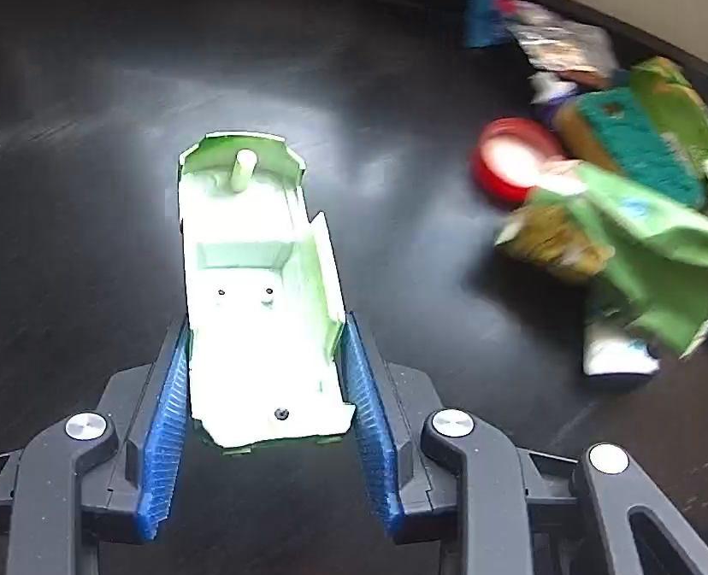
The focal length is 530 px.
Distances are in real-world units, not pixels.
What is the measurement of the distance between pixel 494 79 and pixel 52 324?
12.53 inches

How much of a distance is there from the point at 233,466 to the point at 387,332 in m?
0.097

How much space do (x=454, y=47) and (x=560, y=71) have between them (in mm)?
81

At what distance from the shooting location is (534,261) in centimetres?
26.1

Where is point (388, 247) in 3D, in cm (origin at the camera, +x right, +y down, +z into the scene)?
(1.8, -2.1, 27.5)

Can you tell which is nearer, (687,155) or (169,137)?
(169,137)

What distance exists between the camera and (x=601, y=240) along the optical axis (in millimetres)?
238

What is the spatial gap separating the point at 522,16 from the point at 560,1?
4.8cm

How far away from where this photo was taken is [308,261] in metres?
0.131

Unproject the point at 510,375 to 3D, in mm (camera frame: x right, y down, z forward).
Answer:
(81, 47, 261)

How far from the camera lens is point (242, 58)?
12.09 inches

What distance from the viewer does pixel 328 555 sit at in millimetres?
213

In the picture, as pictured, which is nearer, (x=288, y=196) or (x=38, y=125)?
(x=288, y=196)

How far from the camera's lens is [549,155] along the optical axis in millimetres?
307

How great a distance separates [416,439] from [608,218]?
19.5cm

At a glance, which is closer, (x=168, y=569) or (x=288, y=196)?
(x=288, y=196)

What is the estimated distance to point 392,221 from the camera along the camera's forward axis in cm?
28.1

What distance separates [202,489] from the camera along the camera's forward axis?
213 millimetres

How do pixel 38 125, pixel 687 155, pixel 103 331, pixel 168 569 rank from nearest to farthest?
pixel 168 569
pixel 103 331
pixel 38 125
pixel 687 155

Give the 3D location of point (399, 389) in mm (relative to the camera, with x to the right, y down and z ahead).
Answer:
(9, 20, 104)

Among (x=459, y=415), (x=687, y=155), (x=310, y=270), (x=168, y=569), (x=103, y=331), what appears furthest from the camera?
(x=687, y=155)

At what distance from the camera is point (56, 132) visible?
0.263 metres

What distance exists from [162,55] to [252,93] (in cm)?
6.8
